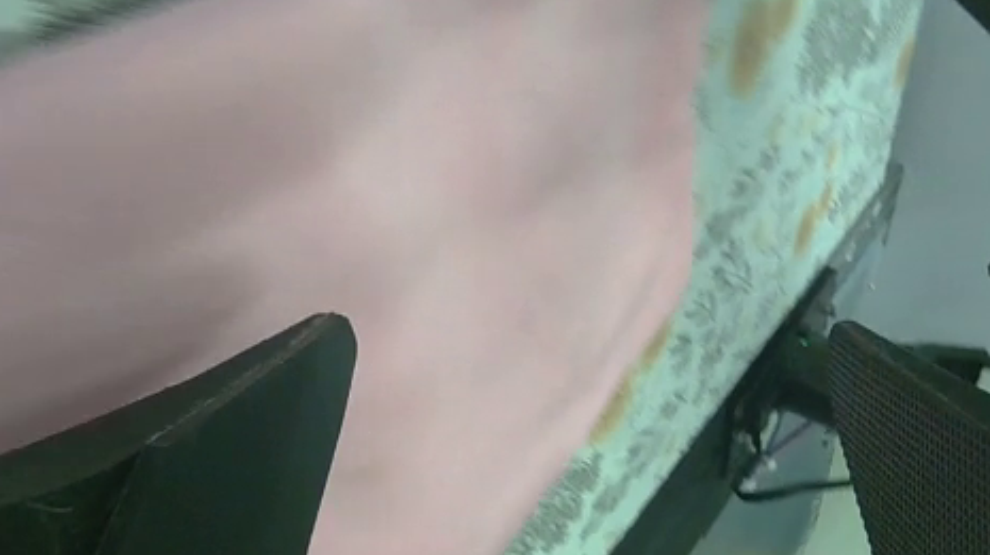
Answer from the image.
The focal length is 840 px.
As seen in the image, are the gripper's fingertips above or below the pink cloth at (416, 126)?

The gripper's fingertips appear below the pink cloth at (416, 126) in the image.

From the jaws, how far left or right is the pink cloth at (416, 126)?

The side-to-side move that centers the gripper on the pink cloth at (416, 126) is 0.04 m to the left.

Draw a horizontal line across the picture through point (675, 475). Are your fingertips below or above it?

The fingertips appear above point (675, 475) in the picture.

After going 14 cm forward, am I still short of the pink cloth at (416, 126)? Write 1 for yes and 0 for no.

0

